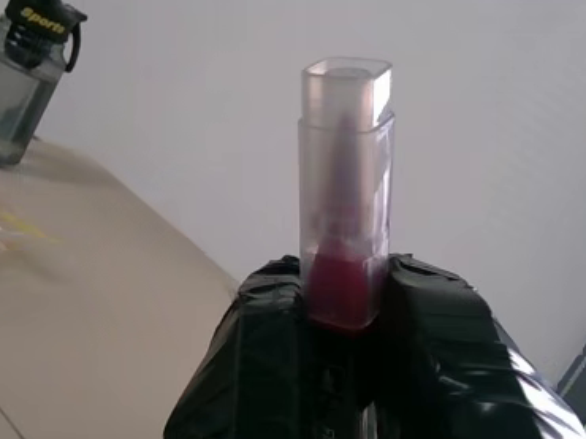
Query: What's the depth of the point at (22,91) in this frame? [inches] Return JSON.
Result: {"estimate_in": 22.6}
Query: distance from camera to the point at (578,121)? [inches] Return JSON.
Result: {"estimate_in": 23.8}
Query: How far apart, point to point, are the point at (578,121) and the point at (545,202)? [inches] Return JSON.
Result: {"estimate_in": 3.3}
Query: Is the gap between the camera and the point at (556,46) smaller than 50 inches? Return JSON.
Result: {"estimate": true}
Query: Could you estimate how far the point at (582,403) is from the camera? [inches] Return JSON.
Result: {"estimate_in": 22.5}
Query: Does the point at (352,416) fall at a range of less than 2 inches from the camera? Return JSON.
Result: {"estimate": false}
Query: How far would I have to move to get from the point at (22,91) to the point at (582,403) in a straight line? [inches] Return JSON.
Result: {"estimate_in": 23.2}
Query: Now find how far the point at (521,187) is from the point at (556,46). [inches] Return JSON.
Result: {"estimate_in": 5.6}
